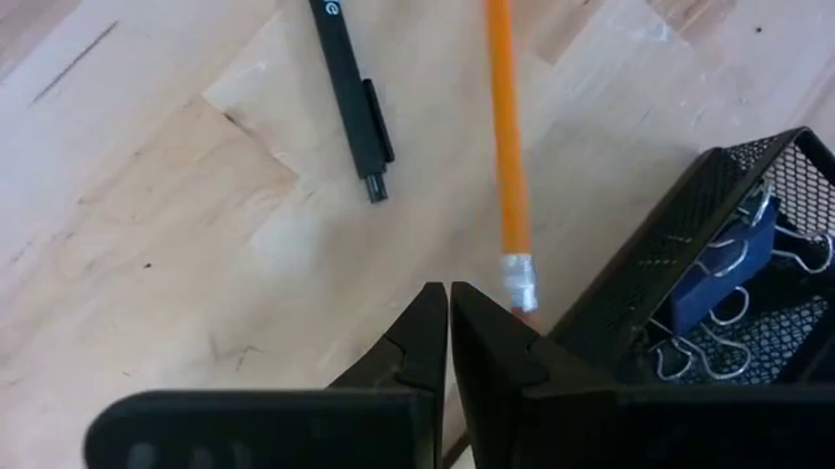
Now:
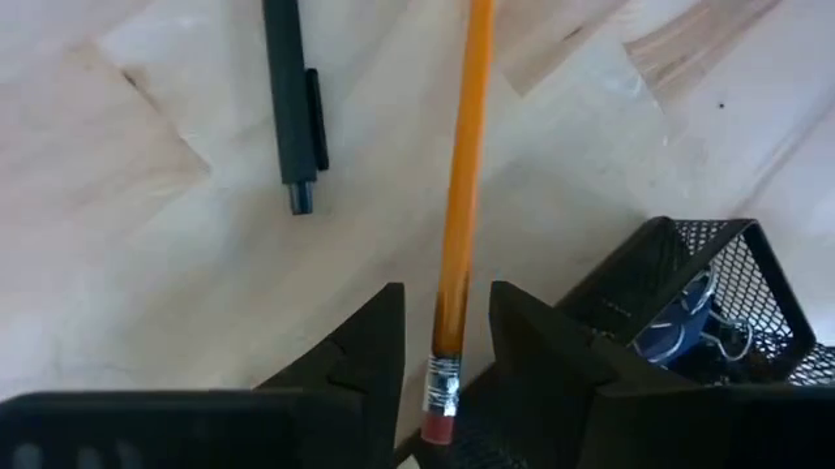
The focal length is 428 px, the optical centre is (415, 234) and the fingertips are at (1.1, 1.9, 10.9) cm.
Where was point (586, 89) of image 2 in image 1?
[612, 45]
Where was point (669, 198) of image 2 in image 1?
[719, 129]
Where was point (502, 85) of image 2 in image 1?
[533, 60]
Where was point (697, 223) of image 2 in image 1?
[748, 145]
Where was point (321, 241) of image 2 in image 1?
[399, 221]
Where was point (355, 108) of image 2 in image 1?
[408, 107]
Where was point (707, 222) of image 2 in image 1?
[758, 141]
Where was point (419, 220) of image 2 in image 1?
[479, 190]
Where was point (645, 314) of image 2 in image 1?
[702, 237]
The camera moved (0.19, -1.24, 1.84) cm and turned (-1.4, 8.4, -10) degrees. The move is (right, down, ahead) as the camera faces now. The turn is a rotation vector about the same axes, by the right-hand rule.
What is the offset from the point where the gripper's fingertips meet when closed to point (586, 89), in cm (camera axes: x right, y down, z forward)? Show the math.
Match in image 1: (612, 45)
Lens distortion: small, but there's too little parallax to triangulate reliably
Estimated depth ≈ 15.2 cm
Right of the camera = (x − centre x) × depth ÷ focal length = (586 − 415) × 15.2 ÷ 428 = 6.1 cm
Down from the camera = (y − centre y) × depth ÷ focal length = (89 − 234) × 15.2 ÷ 428 = -5.1 cm
Offset = (right, down, depth) − fingertips = (6.1, -5.1, 15.2) − (1.1, 1.9, 10.9) = (5.0, -7.0, 4.3) cm
Between the fingers? no
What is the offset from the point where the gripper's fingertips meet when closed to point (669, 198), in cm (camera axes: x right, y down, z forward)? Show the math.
Match in image 1: (719, 129)
Lens distortion: small
Corrected for the turn = (719, 129) rotated by (1.4, -8.4, 10) degrees = (647, 172)
Parallax in y = 172 − 198 = -26 px
Pixels from centre = 172 − 234 = -62 px
Depth = (focal length × move down − pixels from centre × move ahead) ÷ parallax = (428 × (-1.24) − (-62) × 1.84) ÷ (-26) = (-530.72 − (-114.08)) ÷ (-26) = -416.64 ÷ (-26) = 16.0 cm
Right of the camera = (x − centre x) × depth ÷ focal length = (669 − 415) × 16.0 ÷ 428 = 9.5 cm
Down from the camera = (y − centre y) × depth ÷ focal length = (198 − 234) × 16.0 ÷ 428 = -1.3 cm
Offset = (right, down, depth) − fingertips = (9.5, -1.3, 16.0) − (1.1, 1.9, 10.9) = (8.4, -3.2, 5.1) cm
Between the fingers? no
